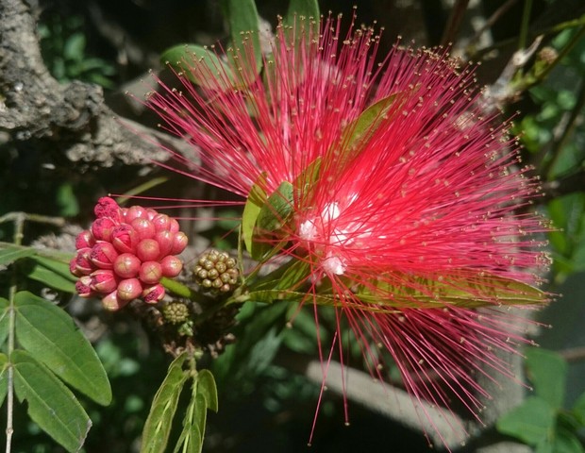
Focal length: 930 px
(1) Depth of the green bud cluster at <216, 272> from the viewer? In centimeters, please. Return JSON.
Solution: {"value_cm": 18.2}
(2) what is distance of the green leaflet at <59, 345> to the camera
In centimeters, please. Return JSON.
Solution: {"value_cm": 17.6}
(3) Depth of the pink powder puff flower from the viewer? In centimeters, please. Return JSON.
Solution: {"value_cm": 19.2}
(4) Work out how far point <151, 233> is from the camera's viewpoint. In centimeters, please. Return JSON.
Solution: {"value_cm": 17.6}
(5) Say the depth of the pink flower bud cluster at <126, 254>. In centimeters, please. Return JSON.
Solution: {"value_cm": 17.5}
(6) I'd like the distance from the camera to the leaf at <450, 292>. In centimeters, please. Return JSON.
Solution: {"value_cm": 18.0}
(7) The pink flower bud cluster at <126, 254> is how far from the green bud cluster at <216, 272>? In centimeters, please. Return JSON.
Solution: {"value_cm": 1.8}
